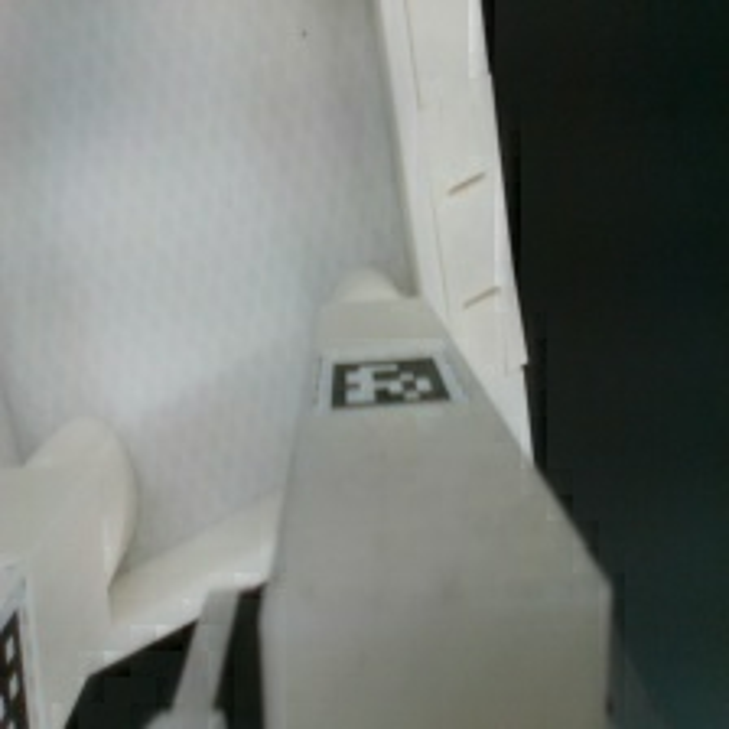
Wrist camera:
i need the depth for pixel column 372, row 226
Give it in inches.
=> approximately 6.9 in
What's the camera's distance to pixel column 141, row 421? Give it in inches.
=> approximately 7.0 in
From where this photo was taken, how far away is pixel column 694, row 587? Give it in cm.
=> approximately 20.2 cm
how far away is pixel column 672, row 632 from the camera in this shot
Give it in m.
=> approximately 0.203 m
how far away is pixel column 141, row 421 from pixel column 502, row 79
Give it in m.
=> approximately 0.139 m
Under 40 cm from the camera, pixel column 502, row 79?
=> yes
